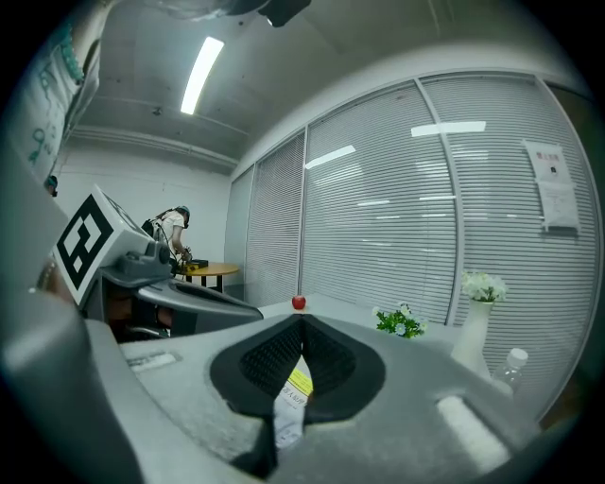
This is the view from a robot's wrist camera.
Between the spot at x=351, y=202 and the spot at x=320, y=129, what's closest to the camera?
the spot at x=351, y=202
distance from camera to the spot at x=178, y=201?
Depth: 2.3 m.
From where this photo was taken, how far away is the spot at x=258, y=298?
About 1.7 m.
Where along the depth axis is the spot at x=350, y=126, counting from the camera?
It's 1.0 m away.
